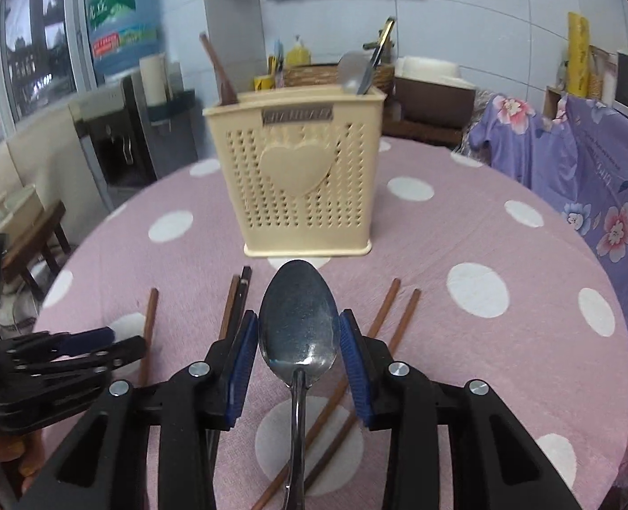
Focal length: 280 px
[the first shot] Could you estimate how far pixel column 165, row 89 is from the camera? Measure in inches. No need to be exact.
about 26 in
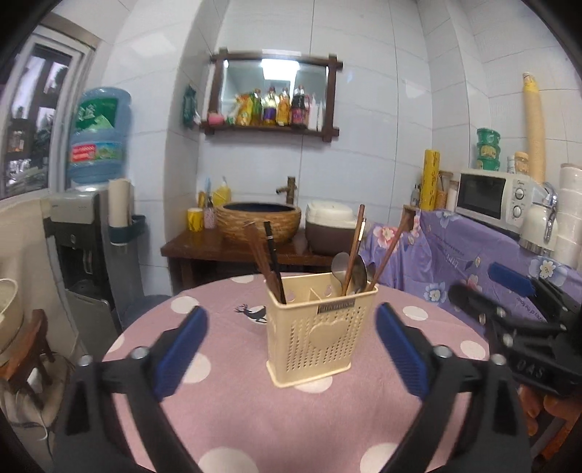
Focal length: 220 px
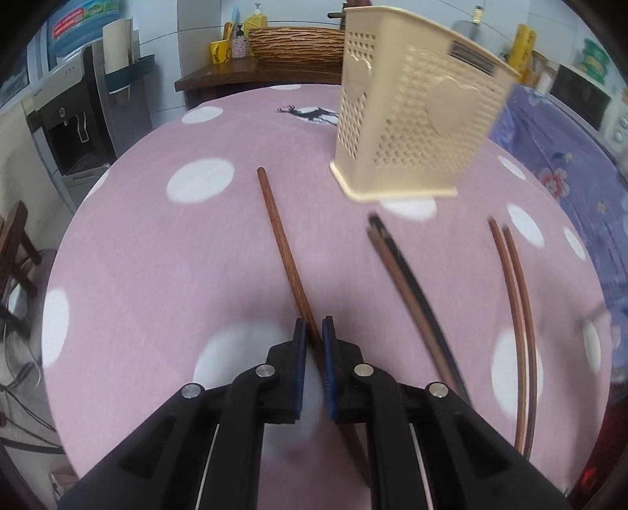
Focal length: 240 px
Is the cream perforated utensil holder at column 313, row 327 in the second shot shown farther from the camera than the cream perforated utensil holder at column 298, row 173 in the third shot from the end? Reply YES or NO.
YES
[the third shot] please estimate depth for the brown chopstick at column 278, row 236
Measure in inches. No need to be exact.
about 7 in
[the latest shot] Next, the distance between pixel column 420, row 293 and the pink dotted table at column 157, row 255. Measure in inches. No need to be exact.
about 7 in
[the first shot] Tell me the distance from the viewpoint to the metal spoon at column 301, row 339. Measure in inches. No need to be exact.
about 4 in
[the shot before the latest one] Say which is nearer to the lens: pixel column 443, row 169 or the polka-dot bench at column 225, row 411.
the polka-dot bench at column 225, row 411
